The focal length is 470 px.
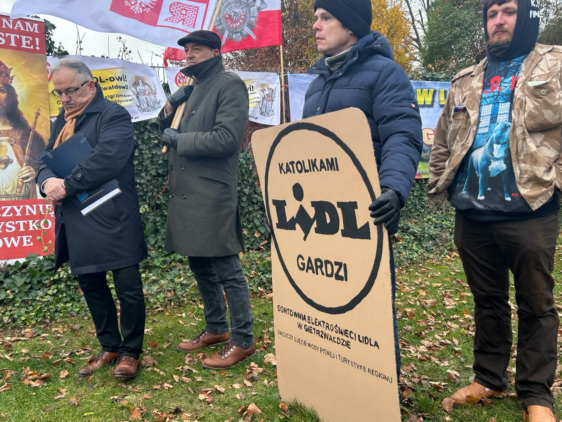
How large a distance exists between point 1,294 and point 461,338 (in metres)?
4.91

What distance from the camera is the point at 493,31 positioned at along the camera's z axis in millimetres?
2704

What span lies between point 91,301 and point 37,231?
117 inches

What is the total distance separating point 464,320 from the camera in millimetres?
4759

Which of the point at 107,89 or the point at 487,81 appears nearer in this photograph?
the point at 487,81

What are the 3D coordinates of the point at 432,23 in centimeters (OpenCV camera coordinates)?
(892, -1102, 2752)

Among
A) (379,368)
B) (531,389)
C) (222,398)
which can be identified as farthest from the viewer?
(222,398)

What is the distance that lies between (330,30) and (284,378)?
210 centimetres

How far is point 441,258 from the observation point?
7693 millimetres

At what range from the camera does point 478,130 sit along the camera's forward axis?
9.08 ft

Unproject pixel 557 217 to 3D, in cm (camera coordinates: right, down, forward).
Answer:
(157, 4, 262)

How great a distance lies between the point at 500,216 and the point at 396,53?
24852 millimetres

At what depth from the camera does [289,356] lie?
286 cm

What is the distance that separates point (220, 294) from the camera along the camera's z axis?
4.05m

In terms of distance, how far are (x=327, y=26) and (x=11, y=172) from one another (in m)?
5.01

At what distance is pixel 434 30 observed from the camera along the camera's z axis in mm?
27209

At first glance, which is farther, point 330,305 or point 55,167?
point 55,167

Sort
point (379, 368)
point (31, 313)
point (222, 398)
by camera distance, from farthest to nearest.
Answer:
point (31, 313)
point (222, 398)
point (379, 368)

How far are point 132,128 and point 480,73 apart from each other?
2503 mm

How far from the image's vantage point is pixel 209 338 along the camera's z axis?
4.14 meters

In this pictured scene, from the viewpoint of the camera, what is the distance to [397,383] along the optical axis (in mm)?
2146

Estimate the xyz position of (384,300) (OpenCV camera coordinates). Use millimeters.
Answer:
(481, 414, 2177)
